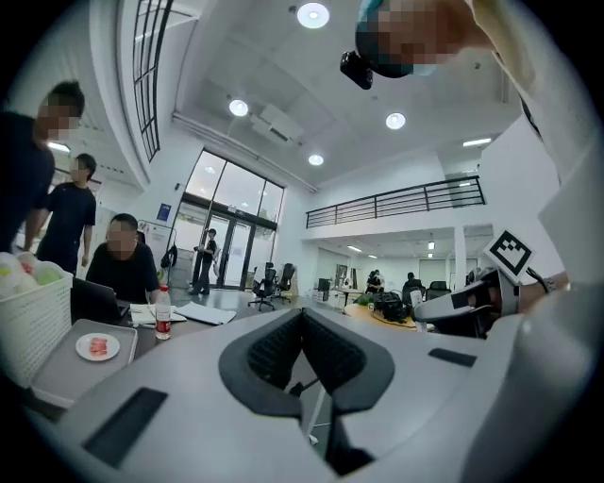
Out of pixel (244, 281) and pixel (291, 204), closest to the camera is pixel (244, 281).
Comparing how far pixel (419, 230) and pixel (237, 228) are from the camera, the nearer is pixel (419, 230).
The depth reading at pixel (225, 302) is 3.33 m.
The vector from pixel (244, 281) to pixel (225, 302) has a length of 1.65 m.
